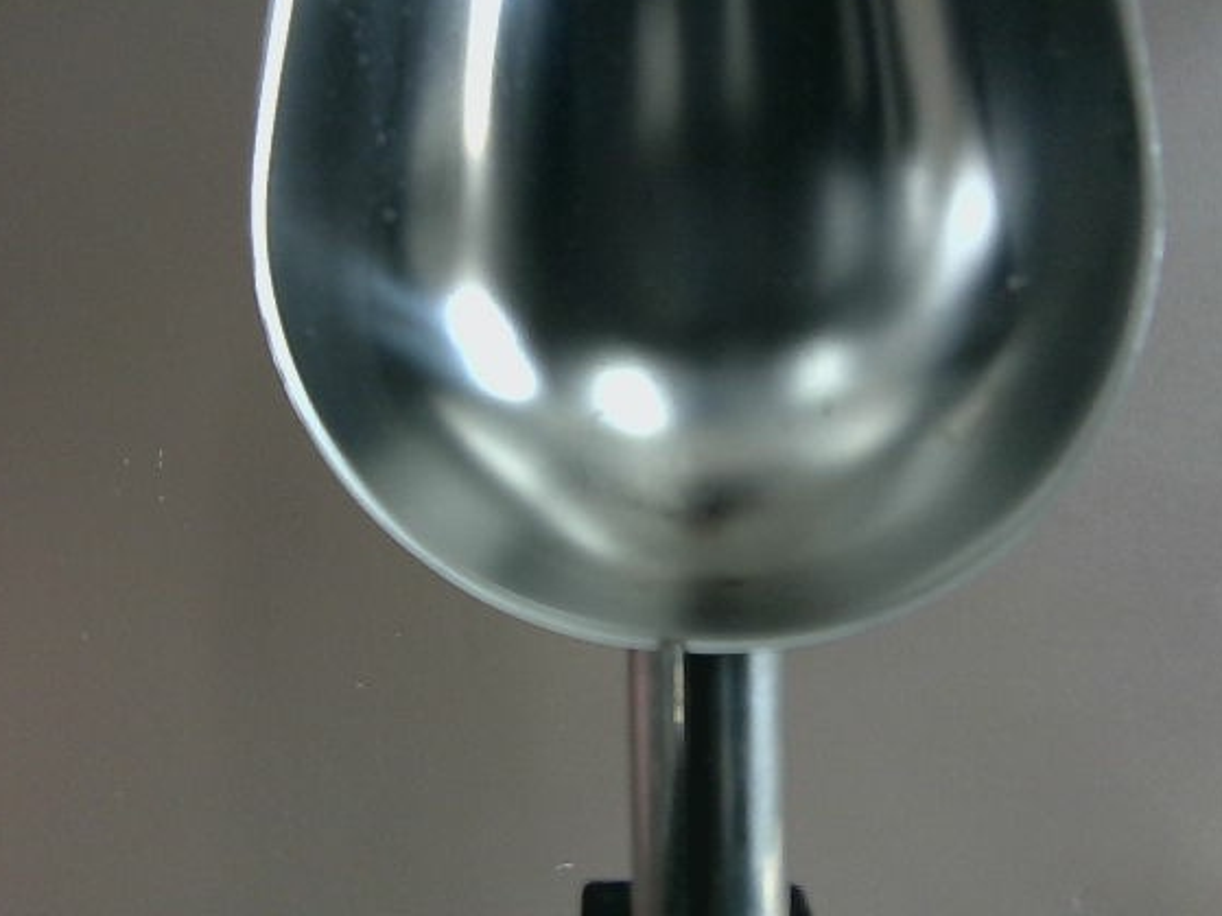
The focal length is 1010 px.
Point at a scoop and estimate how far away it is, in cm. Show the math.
Position in the image: (707, 232)
Endpoints: (289, 391), (1109, 391)
Size in pixels = 1109 − 289 = 820 px
Real size ≈ 11.8 cm
Depth = focal length × real size / size in pixels = 1010 × 11.8 / 820 = 14.5 cm
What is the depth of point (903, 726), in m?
0.354
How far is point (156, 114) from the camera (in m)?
0.288
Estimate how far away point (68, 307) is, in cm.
29.2
